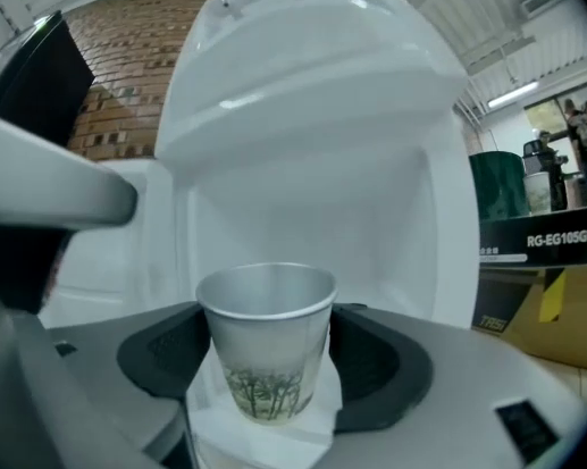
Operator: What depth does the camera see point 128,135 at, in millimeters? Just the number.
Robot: 384
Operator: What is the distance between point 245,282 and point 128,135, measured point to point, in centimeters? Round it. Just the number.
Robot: 73
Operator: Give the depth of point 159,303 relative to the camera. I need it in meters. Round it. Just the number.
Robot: 0.15
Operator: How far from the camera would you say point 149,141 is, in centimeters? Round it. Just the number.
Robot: 42
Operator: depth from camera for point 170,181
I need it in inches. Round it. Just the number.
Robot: 6
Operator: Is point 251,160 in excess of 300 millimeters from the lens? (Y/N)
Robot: N
